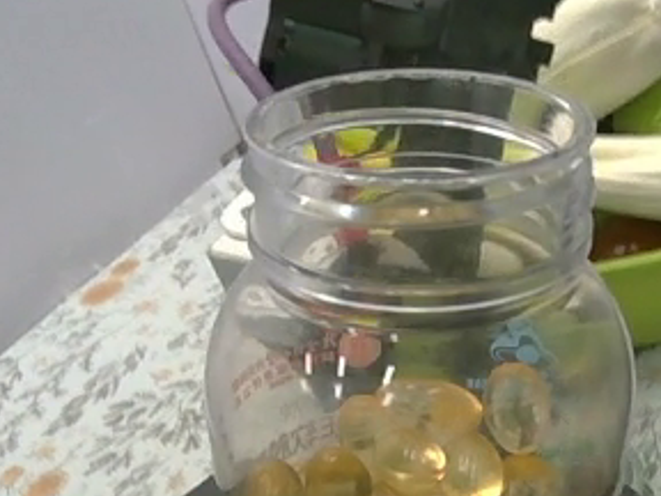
From where the camera stands, is the spot at pixel [655, 435] or the spot at pixel [299, 102] closer?
The spot at pixel [299, 102].
Guess how far the spot at pixel [30, 343] is from the lens.
Roughly 79.2 cm.
So how far is the spot at pixel [278, 476] from the spot at pixel [655, 435]?
Roughly 43.4 cm.
Quick check: how far is the spot at pixel [88, 490] from the spot at pixel [299, 102]?
Roughly 54.3 cm.
